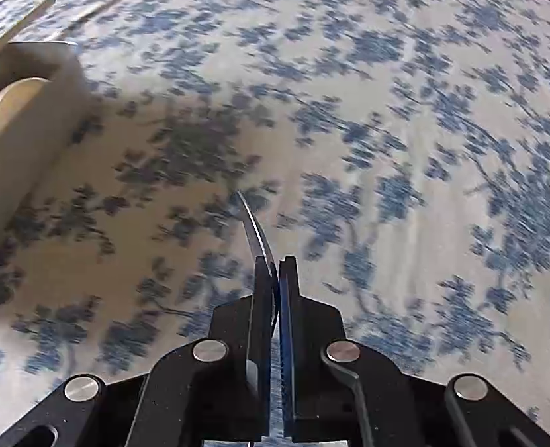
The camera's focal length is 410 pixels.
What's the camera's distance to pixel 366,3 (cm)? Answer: 40.5 centimeters
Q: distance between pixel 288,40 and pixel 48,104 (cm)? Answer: 22.3 centimeters
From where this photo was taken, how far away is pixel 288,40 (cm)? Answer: 35.3 centimeters
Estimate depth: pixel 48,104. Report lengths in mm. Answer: 240 millimeters
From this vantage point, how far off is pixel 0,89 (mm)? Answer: 299 millimeters
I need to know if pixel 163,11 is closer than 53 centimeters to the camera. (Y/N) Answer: Y
